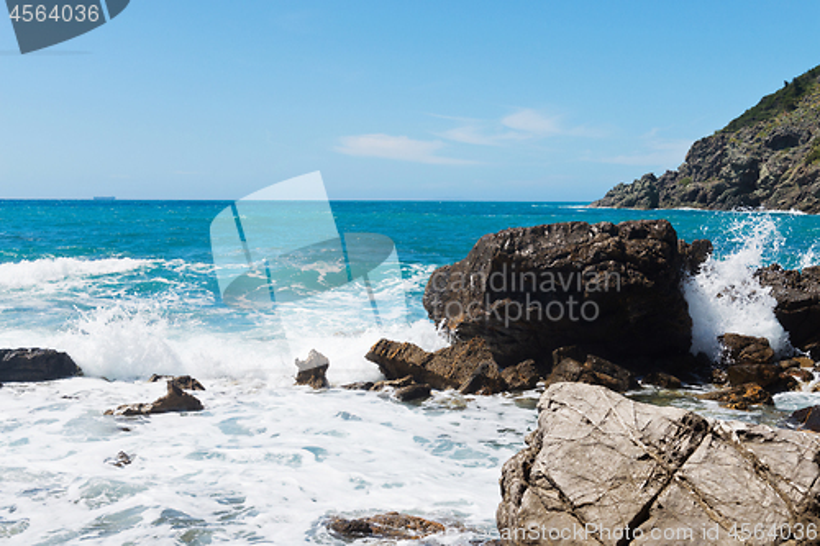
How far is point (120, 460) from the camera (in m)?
5.363
